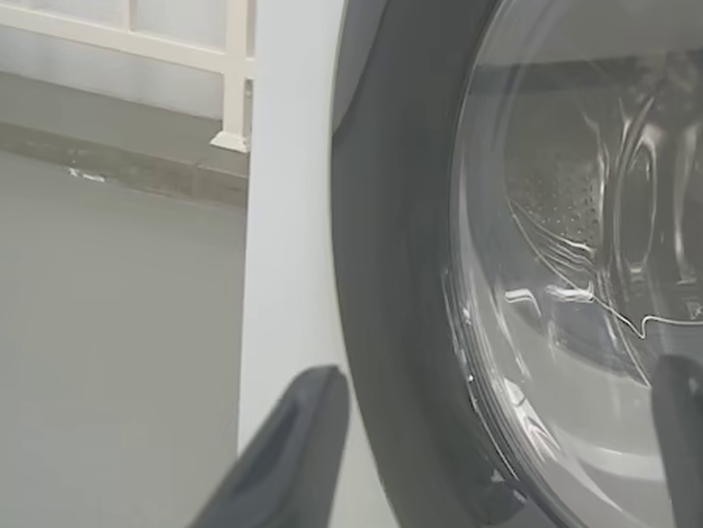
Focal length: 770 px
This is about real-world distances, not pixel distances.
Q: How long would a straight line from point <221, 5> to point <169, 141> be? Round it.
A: ~27 centimetres
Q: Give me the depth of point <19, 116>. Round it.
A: Roughly 162 centimetres.
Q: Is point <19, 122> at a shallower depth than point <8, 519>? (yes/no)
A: no
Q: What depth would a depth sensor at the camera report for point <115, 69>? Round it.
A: It's 170 centimetres away.
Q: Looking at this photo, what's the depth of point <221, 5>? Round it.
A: About 152 centimetres.
